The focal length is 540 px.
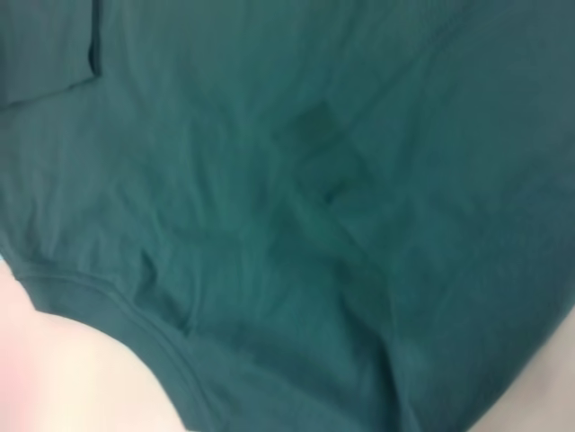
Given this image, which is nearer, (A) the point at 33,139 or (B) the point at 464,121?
(B) the point at 464,121

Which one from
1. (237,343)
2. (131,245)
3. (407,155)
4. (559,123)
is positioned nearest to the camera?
(559,123)

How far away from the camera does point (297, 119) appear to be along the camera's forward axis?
0.26 meters

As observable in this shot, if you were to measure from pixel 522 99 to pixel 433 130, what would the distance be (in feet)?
0.12

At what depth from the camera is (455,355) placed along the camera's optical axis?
214 millimetres

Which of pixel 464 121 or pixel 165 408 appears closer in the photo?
pixel 464 121

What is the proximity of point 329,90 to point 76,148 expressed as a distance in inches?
7.03

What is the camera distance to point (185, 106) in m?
0.30

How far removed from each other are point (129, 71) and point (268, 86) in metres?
0.10

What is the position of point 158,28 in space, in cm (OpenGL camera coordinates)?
(-7.7, 10.9, -31.6)

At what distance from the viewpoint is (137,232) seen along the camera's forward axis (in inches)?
12.18

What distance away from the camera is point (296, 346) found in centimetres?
24.8

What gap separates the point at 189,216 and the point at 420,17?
0.15 meters

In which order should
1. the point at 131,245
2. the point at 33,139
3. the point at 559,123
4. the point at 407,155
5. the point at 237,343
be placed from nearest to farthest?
the point at 559,123 → the point at 407,155 → the point at 237,343 → the point at 131,245 → the point at 33,139

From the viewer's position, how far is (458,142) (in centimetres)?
22.1

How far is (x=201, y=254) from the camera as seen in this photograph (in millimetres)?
285

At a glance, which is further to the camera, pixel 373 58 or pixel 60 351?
pixel 60 351

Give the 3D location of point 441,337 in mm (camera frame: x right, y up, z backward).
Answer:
(59, -48, -217)

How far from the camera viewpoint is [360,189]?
0.24 meters

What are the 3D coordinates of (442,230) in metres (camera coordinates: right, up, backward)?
(0.061, -0.005, -0.222)

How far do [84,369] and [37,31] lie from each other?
227mm

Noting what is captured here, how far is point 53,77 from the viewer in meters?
0.36

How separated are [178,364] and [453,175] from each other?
0.541 ft
